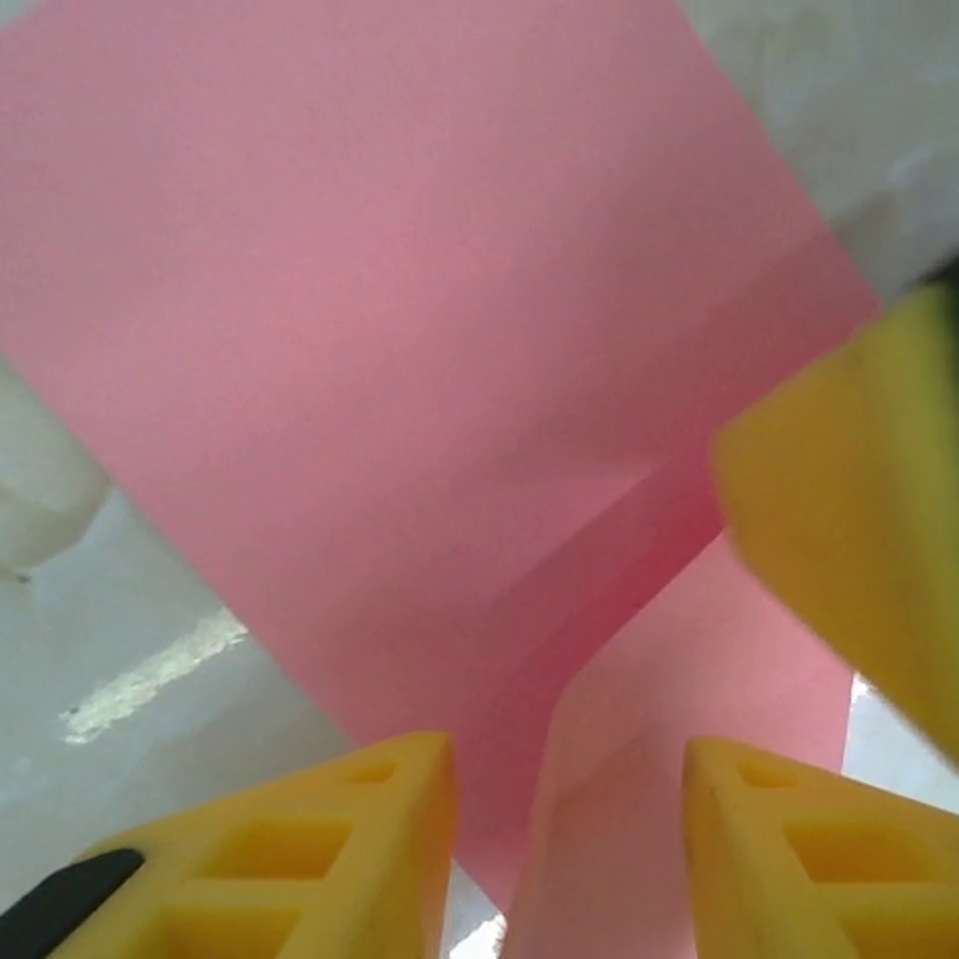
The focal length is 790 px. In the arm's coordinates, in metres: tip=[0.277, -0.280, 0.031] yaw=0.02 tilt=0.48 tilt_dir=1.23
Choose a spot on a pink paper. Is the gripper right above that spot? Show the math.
Pink paper: at (402, 294)
Going straight down, the gripper lands at: (547, 725)
Error right in the picture: about -0.020 m
Error up in the picture: about 0.060 m
Picture right, in the arm's axes = (cos(yaw), sin(yaw)) = (cos(0.02), sin(0.02)) = (1.000, 0.020)
Picture up, in the arm's axes = (-sin(yaw), cos(yaw)) = (-0.020, 1.000)
Move = error right * picture right + error up * picture up = -0.020 * (1.000, 0.020) + 0.060 * (-0.020, 1.000) = (-0.021, 0.060) m
New position = tip + move = (0.277, -0.280) + (-0.021, 0.060) = (0.256, -0.220) m
Distance to move = sqrt((-0.021)^2 + 0.060^2) = 0.064 m
Lined up (within 0.02 m)? 0.064 >= 0.02, so no
